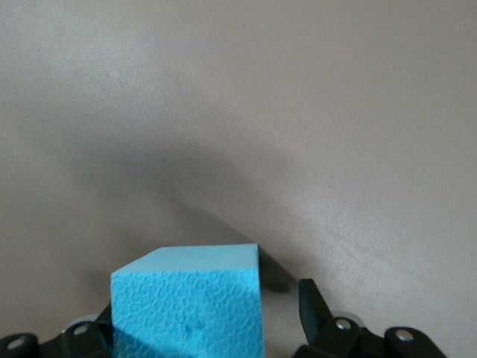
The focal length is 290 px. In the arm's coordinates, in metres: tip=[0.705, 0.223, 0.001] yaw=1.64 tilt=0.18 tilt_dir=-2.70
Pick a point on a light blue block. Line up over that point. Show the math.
Light blue block: pixel (186, 301)
Spot straight below the gripper: (221, 285)
Offset right in the picture ≈ -0.005 m
Offset up in the picture ≈ 0.011 m (as if seen from straight overhead; perspective puts the point's pixel below the landing spot)
Picture right, in the arm's axes = (cos(yaw), sin(yaw)) = (cos(1.64), sin(1.64)) = (-0.069, 0.998)
Picture up, in the arm's axes = (-sin(yaw), cos(yaw)) = (-0.998, -0.069)
Move = offset right × picture right + offset up × picture up = -0.005 × (-0.069, 0.998) + 0.011 × (-0.998, -0.069) = (-0.011, -0.006) m
New position = tip + move = (0.705, 0.223) + (-0.011, -0.006) = (0.694, 0.217) m
Length of the move = √((-0.011)² + (-0.006)²) = 0.013 m
Lined up to begin with (within 0.02 m)? 0.013 < 0.02, so yes
